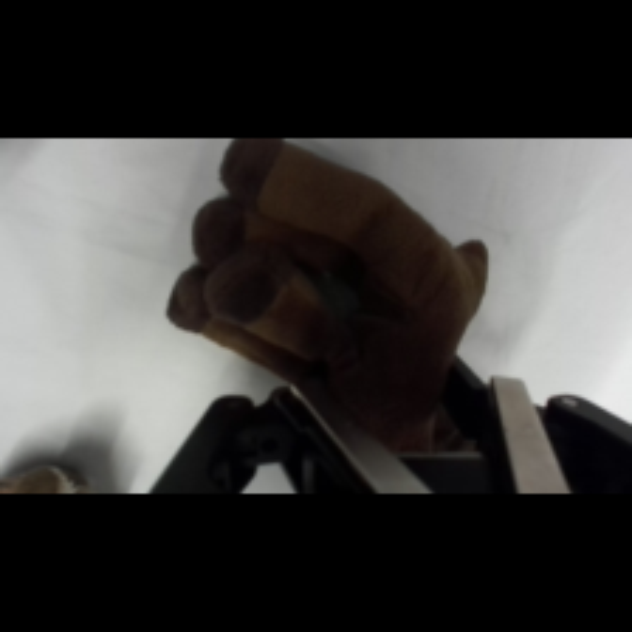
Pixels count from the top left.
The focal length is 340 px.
- Using depth, how far is the surface at (142,450) from the surface at (557,244) in centimetres?
- 23.4 centimetres.
- Using depth, how far is the surface at (585,221) from the deer near (331,289) in centimetres?
- 15.0 centimetres.
- Using depth, how far is the surface at (416,328) from the surface at (232,173) in centimetres?
- 8.1 centimetres.
- Using depth, how far is the surface at (348,235) from the surface at (548,365) in centimetres?
- 15.6 centimetres.
- The surface at (557,244) or the deer near (331,289): which one is nearer the camera?
- The deer near (331,289).
- Which one is more in the foreground, the surface at (548,365) or the surface at (416,328)?
- The surface at (416,328).
